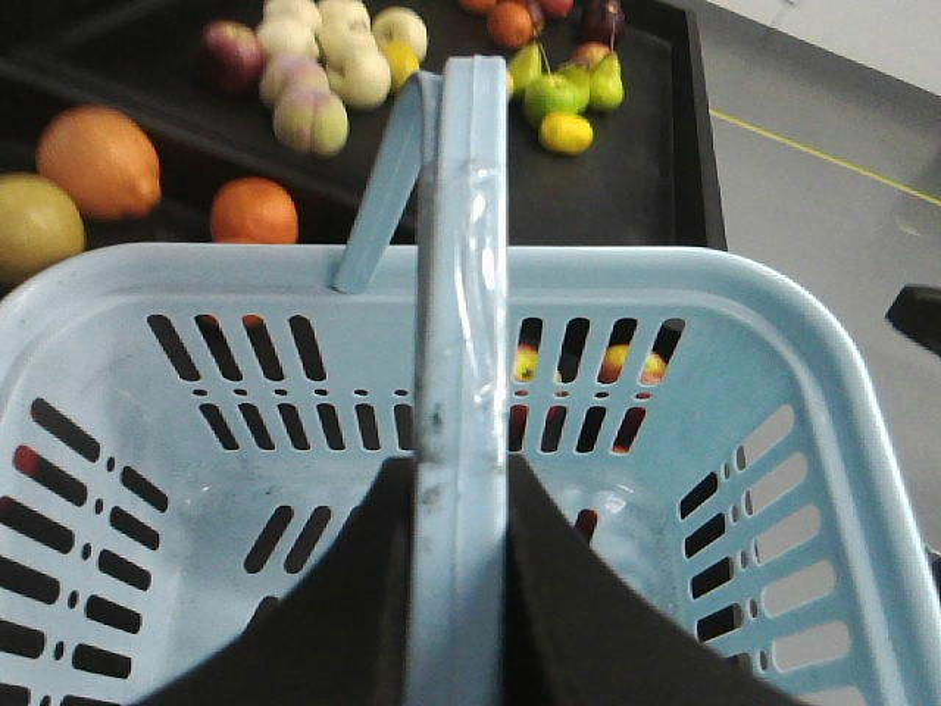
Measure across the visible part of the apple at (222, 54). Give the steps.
True size: about 7.8 cm
Endpoints: (197, 46), (264, 68)
Apparent size = sqrt((264 - 197)^2 + (68 - 46)^2) = 71 px
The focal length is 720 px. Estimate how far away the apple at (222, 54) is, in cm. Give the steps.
Depth = focal length * true size / apparent size = 720 * 7.8 / 71 = 79.1 cm
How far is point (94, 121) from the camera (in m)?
0.618
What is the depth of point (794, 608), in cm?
23.7
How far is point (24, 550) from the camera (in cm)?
22.7
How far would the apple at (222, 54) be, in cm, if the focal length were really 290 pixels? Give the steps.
Depth = focal length * true size / apparent size = 290 * 7.8 / 71 = 31.9 cm
